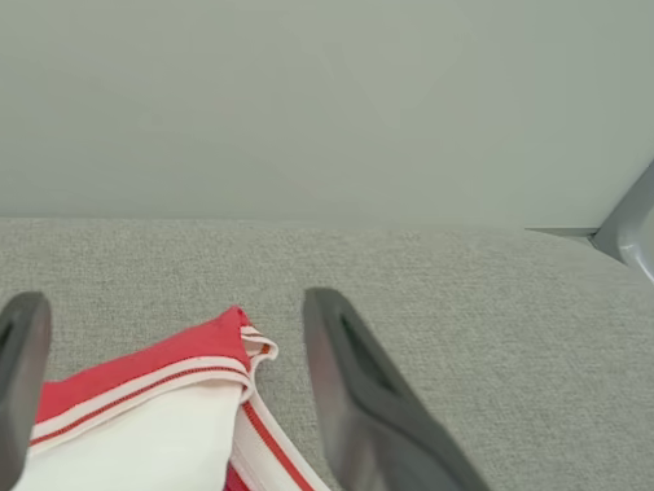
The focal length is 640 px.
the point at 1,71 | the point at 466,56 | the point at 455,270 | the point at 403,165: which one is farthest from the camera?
the point at 403,165

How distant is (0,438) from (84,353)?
0.192 meters

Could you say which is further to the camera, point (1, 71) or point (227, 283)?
point (1, 71)

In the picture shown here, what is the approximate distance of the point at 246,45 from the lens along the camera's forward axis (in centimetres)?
60.5

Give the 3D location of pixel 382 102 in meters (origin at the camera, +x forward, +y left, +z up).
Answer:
(0.707, -0.054, 0.148)

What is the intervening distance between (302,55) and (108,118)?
0.198 metres

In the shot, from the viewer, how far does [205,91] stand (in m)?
0.621

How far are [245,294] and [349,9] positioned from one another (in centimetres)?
38.8

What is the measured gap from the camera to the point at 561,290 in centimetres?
40.3

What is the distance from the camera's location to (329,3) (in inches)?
23.74

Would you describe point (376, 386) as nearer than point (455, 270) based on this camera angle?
Yes

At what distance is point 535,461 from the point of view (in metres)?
0.295

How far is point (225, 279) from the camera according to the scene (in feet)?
1.055

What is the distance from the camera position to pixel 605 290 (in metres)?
0.420

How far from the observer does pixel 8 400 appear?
7.7cm

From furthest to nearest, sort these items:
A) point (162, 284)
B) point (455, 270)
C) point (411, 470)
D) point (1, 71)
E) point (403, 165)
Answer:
point (403, 165), point (1, 71), point (455, 270), point (162, 284), point (411, 470)

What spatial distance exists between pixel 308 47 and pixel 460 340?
0.382 m

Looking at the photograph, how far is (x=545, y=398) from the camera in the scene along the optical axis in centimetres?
32.7

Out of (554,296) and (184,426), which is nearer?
(184,426)

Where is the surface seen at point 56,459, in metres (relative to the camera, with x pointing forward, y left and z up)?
(0.196, 0.087, -0.071)

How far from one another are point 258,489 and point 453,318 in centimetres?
15.6

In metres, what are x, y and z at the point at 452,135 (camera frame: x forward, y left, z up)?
(0.775, -0.133, 0.122)

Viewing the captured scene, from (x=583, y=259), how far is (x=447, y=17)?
31.2 centimetres
